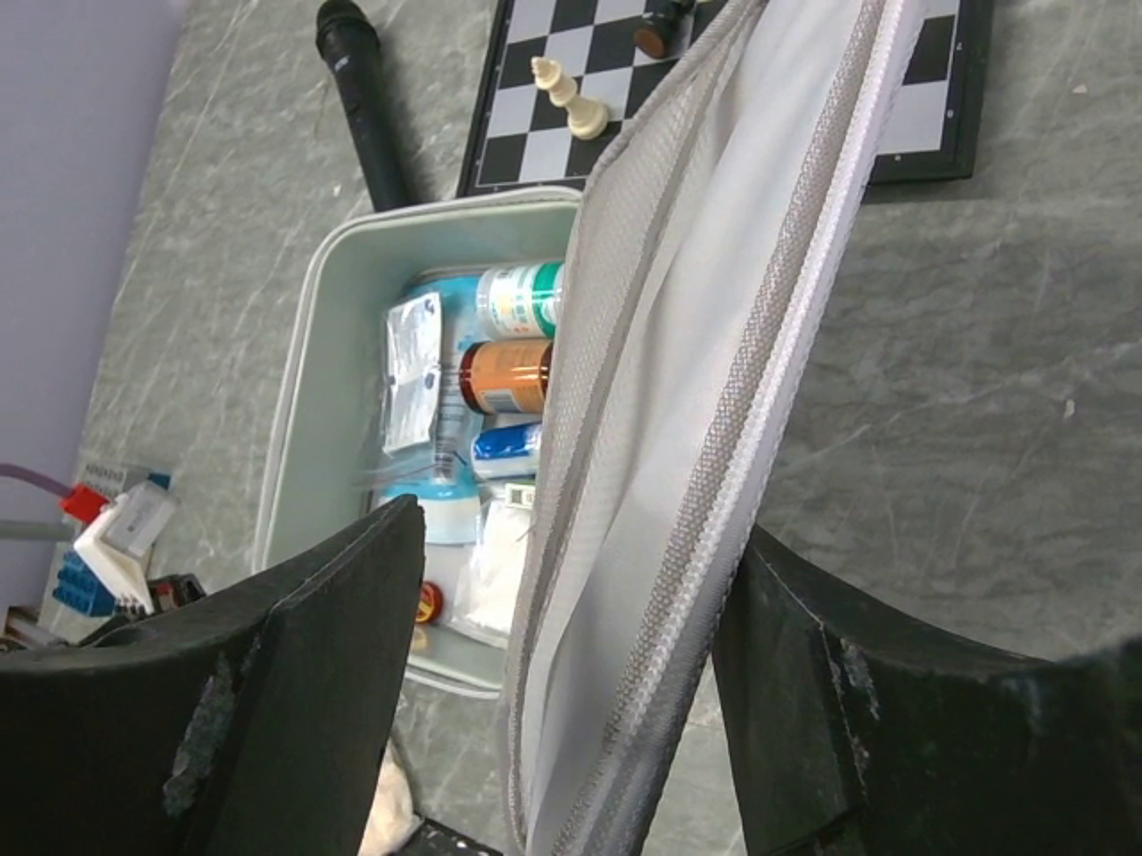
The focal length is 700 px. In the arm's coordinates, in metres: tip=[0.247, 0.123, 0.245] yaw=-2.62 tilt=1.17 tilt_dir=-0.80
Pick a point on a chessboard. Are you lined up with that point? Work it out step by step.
Chessboard: at (521, 143)
Spot straight below the gripper: (820, 556)
Offset right in the image: about -0.165 m
Offset up in the image: about 0.271 m
Image right, in the arm's axes = (cos(yaw), sin(yaw)) = (cos(-2.62), sin(-2.62)) = (-0.867, -0.498)
Image up, in the arm's axes = (-sin(yaw), cos(yaw)) = (0.498, -0.867)
Move = offset right * image right + offset up * image up = -0.165 * (-0.867, -0.498) + 0.271 * (0.498, -0.867) = (0.278, -0.153) m
Goal = tip + move = (0.247, 0.123) + (0.278, -0.153) = (0.525, -0.030) m
Distance to move = sqrt(0.278^2 + (-0.153)^2) = 0.317 m
Lined up (within 0.02 m)? 0.317 >= 0.02, so no
